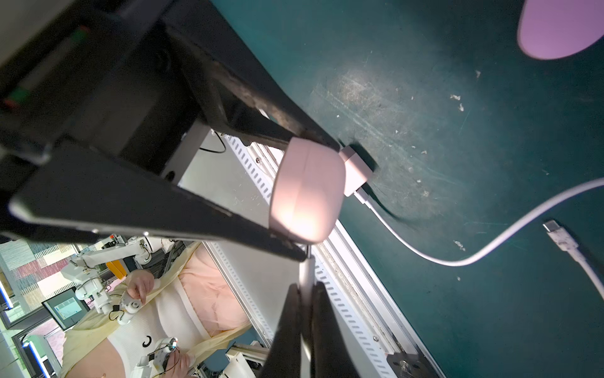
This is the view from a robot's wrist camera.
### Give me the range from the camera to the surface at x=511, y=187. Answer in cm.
The surface at x=511, y=187 sits about 18.8cm away.

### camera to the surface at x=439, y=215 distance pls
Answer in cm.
Maybe 23.2cm.

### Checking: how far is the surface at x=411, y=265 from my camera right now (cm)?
Around 27.5cm.

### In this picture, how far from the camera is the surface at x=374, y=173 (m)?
Estimated at 0.262m.

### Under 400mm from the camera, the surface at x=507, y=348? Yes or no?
yes

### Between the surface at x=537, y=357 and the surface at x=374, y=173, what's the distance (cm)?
About 24.3cm.

